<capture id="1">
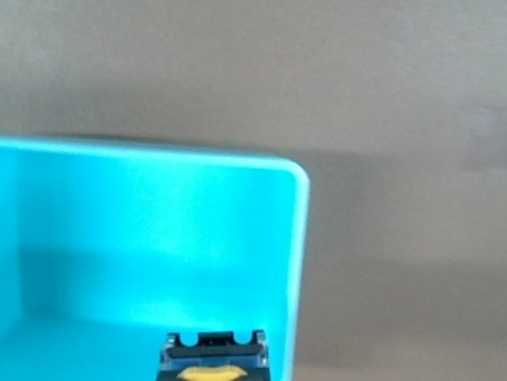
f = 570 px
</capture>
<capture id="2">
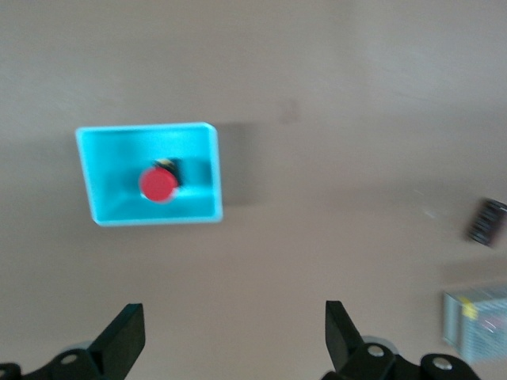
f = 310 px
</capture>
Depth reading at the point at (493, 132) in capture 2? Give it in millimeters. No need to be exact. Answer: approx. 399 mm
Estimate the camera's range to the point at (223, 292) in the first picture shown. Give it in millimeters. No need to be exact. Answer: approx. 283 mm
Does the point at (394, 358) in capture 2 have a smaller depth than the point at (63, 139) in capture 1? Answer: yes
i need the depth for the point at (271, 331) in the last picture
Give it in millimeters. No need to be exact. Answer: approx. 480 mm
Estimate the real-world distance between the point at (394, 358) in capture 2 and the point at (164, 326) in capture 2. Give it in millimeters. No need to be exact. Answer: approx. 442 mm
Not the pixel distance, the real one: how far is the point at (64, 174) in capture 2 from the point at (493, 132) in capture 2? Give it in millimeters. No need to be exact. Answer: approx. 569 mm
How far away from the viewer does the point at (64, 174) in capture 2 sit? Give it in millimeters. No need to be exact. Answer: approx. 404 mm
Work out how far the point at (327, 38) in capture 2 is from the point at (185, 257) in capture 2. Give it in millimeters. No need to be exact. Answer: approx. 343 mm
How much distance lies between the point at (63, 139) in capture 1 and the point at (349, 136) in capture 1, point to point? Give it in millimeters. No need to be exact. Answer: approx. 136 mm
